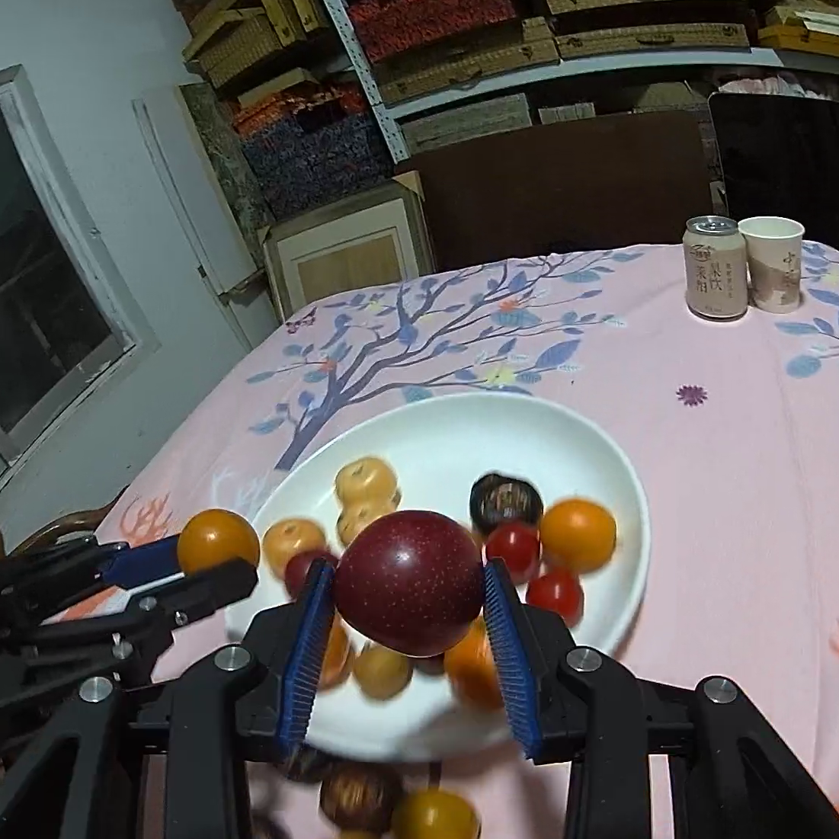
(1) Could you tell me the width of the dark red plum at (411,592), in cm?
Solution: Something like 3.6 centimetres.
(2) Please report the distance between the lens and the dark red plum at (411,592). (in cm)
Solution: About 10.6 centimetres.
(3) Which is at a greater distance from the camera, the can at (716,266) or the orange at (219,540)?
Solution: Looks like the can.
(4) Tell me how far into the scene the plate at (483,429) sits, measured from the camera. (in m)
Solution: The plate at (483,429) sits about 0.337 metres away.
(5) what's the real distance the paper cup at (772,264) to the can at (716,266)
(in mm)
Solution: About 63 millimetres, straight-line.
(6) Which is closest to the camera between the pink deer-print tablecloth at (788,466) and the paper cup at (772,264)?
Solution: That would be the pink deer-print tablecloth.
